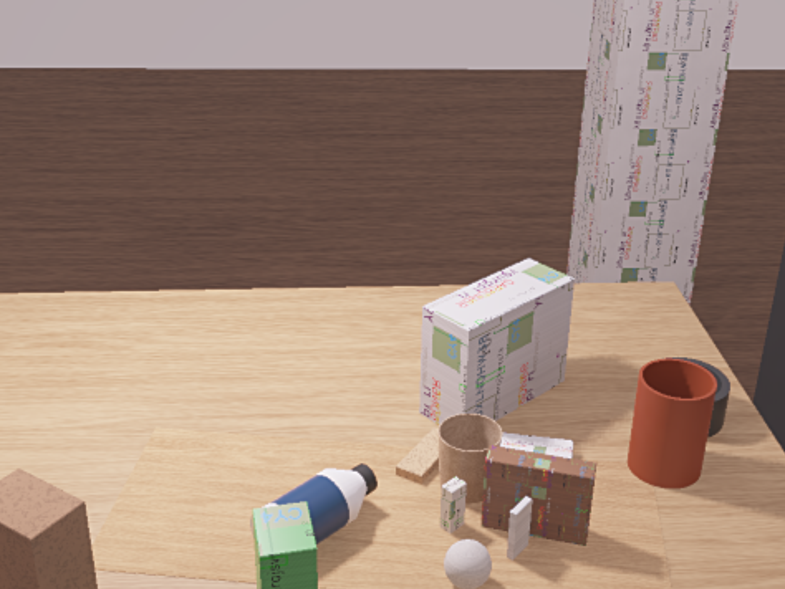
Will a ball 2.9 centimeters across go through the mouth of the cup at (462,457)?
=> Yes.
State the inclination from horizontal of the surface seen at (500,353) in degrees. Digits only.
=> 90
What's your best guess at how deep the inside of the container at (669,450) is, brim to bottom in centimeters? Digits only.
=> 10.4
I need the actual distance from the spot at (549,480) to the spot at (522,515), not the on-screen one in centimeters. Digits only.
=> 4.0
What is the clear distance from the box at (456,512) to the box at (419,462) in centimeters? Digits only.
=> 5.8
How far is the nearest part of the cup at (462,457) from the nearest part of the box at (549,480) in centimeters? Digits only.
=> 1.0
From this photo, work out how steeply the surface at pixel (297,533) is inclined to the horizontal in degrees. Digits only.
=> 0
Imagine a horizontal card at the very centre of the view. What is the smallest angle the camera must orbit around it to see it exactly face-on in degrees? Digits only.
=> 61
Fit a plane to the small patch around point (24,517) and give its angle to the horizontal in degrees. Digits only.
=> 0
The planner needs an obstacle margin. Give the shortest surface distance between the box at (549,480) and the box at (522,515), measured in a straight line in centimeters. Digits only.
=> 1.0
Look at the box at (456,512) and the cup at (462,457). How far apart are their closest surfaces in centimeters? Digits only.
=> 2.1
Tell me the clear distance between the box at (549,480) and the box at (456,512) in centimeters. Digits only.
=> 1.6
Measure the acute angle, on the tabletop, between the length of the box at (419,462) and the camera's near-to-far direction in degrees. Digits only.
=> 31
